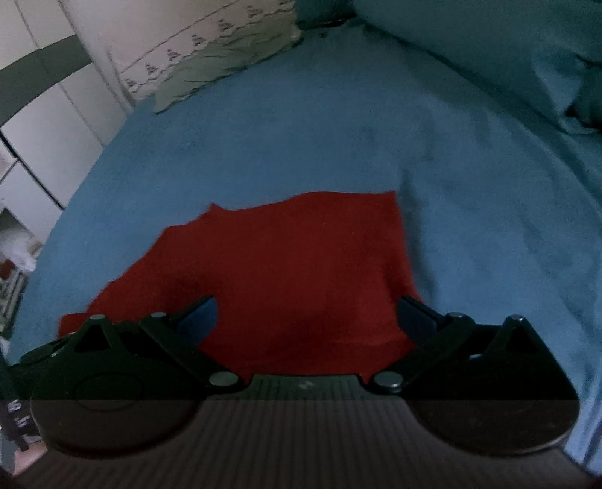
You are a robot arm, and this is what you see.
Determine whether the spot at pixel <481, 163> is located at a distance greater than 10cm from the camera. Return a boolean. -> True
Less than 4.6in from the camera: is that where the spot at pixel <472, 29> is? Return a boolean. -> False
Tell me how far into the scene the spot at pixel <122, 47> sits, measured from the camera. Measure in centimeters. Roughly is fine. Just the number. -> 104
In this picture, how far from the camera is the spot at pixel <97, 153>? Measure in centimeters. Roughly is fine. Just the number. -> 112
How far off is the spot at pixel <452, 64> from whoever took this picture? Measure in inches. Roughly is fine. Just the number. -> 15
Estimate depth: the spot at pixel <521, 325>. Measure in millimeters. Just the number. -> 69
